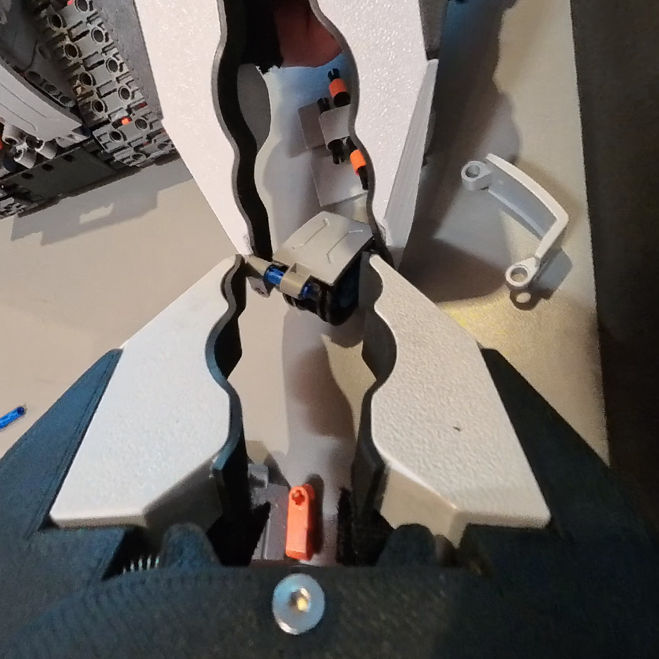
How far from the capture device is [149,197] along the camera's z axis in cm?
22.5

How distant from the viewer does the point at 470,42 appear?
17.5 centimetres

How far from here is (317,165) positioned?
185 millimetres

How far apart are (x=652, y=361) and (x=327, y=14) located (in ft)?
0.403

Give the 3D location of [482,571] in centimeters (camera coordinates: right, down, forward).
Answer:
(1.9, 3.1, 6.0)

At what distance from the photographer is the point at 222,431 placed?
0.244 ft

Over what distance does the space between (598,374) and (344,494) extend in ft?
0.294

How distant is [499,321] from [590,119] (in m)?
0.072

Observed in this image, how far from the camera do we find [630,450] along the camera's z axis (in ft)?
0.397

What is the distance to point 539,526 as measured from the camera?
6.5cm

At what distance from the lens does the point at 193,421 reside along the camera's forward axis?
0.076 metres

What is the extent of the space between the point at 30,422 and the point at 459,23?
281 mm

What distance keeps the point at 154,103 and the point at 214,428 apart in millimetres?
104

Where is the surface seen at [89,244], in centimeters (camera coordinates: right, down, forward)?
(-13.8, -4.9, 23.4)

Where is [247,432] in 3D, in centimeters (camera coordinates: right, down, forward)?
(-3.4, 4.0, 17.4)

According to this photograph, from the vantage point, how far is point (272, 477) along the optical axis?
167 mm

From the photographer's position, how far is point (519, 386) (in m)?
0.087

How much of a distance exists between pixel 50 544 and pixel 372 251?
0.379 ft
